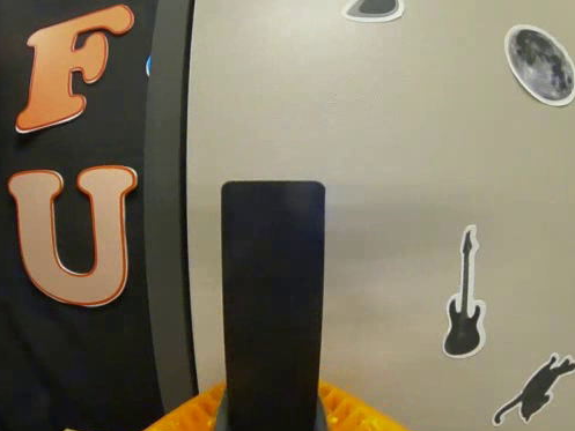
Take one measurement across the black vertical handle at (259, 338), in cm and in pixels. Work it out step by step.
Actual size ≈ 2.8 cm
Edge pixels: (225, 338), (319, 338)
Size in pixels = 319 − 225 = 94 px
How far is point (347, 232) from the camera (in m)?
0.144
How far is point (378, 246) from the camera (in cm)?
14.3
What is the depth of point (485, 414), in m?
0.143
